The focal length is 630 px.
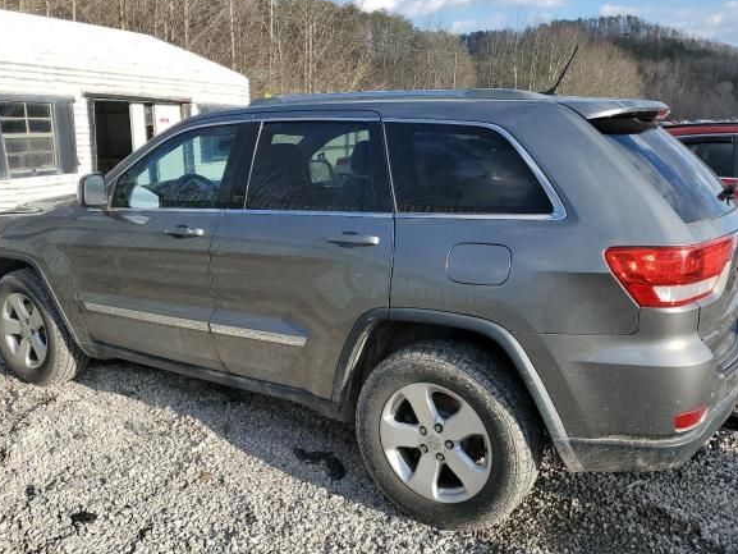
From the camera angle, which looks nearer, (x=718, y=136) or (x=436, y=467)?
(x=436, y=467)

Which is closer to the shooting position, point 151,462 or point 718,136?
point 151,462

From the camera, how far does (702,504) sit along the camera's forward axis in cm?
277

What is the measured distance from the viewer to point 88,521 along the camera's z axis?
2.77m

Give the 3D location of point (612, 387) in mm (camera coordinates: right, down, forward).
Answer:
(882, 399, 2259)

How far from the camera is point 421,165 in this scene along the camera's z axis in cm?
267

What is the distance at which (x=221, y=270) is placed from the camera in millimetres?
3098

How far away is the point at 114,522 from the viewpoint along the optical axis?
2.77 m

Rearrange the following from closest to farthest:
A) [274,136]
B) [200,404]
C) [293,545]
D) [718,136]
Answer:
[293,545], [274,136], [200,404], [718,136]

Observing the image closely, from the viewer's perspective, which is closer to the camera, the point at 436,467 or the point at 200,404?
the point at 436,467

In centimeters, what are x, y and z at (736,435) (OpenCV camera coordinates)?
(198, 86, 335)

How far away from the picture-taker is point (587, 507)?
280 centimetres

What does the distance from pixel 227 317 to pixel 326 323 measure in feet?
2.05

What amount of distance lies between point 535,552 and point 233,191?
216 centimetres

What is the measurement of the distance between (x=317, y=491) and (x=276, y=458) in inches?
15.2

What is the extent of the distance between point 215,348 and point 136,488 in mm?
764

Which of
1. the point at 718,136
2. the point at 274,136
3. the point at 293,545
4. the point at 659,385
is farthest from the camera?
the point at 718,136

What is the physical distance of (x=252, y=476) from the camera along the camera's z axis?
311 centimetres

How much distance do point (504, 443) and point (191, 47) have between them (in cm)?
2495

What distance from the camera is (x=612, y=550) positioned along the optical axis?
251cm

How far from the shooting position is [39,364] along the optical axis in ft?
13.5

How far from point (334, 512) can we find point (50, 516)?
1.28 metres

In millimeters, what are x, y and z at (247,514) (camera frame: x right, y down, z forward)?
(-549, 1075, 2814)
